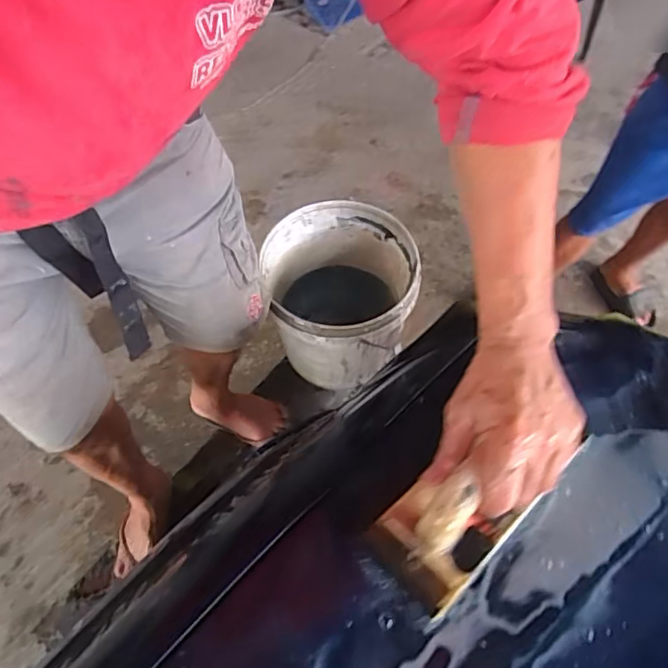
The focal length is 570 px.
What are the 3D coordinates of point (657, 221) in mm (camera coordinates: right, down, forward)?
(1000, -348, 1776)

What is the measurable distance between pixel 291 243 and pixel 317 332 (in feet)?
0.857

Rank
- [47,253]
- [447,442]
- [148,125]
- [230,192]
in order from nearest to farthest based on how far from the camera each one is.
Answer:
[148,125]
[447,442]
[47,253]
[230,192]

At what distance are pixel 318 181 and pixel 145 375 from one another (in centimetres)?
108.6

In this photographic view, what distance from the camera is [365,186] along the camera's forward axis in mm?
2391

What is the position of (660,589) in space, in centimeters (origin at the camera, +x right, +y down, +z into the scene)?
(25.4, 19.9, 44.6)

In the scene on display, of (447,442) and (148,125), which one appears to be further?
(447,442)

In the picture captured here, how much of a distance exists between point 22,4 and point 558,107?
0.339 metres

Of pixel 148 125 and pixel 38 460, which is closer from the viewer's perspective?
pixel 148 125

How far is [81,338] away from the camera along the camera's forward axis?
28.36 inches

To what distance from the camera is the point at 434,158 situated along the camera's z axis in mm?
2495

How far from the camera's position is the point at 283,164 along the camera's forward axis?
247.4 centimetres

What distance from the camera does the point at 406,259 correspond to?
120.8 cm

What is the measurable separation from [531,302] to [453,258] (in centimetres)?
186.2

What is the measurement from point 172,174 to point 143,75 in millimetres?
336

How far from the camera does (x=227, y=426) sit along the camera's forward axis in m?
1.251

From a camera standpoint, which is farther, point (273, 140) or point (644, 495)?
point (273, 140)

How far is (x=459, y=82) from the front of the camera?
422 mm

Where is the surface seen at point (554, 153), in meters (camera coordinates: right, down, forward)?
(0.165, -0.135, 0.430)

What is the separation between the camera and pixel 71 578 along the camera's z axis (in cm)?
164.7

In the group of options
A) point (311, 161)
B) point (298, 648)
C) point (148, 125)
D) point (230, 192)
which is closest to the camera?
point (148, 125)

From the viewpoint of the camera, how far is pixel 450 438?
46.4 centimetres

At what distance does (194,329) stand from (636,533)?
1.882 feet
